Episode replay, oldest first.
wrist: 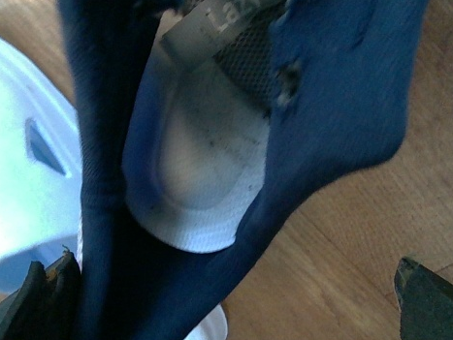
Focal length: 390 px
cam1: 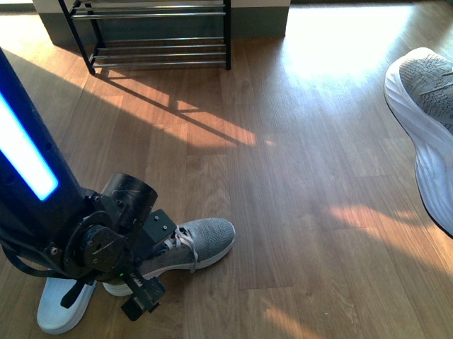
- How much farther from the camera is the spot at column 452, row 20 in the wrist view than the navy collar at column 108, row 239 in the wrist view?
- Roughly 0.058m farther from the camera.
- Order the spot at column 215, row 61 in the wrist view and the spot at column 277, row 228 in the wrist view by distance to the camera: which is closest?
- That would be the spot at column 277, row 228 in the wrist view.
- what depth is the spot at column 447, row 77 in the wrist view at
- Roughly 0.159m.
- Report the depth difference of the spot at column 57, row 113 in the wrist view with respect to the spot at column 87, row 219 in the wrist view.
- 0.097m behind.
